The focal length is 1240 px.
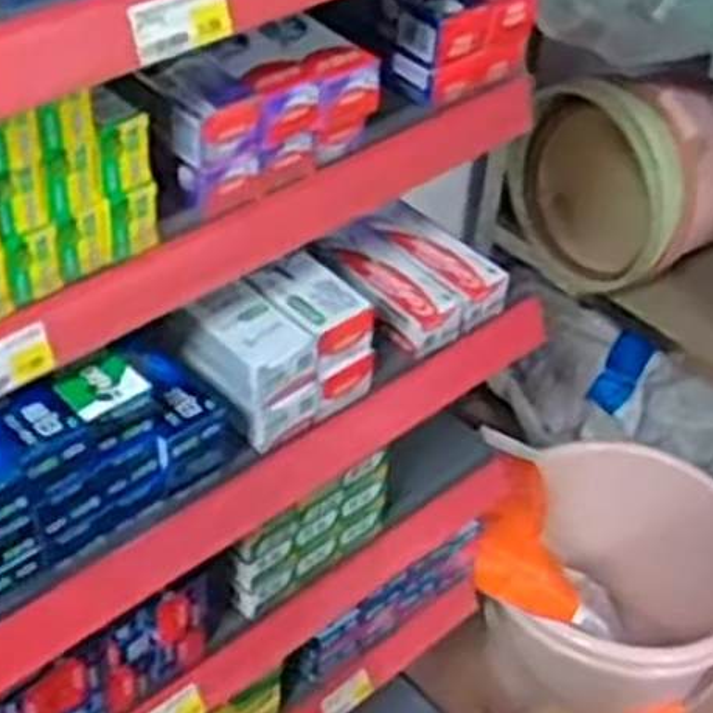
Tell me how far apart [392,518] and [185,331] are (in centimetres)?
33.5

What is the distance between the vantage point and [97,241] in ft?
2.391

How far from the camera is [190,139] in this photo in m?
0.762

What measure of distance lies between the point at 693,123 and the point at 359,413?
710 mm

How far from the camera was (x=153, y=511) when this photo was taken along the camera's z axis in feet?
2.739

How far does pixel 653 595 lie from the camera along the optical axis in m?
1.675

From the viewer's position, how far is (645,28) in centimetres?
137.9

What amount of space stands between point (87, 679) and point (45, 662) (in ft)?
0.195

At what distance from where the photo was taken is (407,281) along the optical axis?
3.241 ft

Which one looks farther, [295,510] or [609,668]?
[609,668]

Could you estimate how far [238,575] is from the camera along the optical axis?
990 millimetres

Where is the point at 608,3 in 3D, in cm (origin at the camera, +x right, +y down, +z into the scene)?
(27.4, -38.3, 136.4)

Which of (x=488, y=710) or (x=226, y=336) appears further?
(x=488, y=710)

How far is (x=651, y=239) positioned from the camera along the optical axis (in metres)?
1.594

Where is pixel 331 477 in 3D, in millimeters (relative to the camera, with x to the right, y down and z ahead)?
(-19, 95, 965)

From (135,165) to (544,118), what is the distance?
90.3 cm

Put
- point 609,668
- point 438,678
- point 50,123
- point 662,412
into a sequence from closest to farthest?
point 50,123 → point 609,668 → point 438,678 → point 662,412

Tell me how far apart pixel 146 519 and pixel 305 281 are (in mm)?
208

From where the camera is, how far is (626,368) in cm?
177.0

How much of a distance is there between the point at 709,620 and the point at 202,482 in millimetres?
1022

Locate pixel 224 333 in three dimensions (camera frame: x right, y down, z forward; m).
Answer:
(-0.091, -0.016, 0.860)

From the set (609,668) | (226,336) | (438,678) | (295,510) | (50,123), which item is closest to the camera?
(50,123)

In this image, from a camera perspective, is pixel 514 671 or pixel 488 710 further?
pixel 488 710
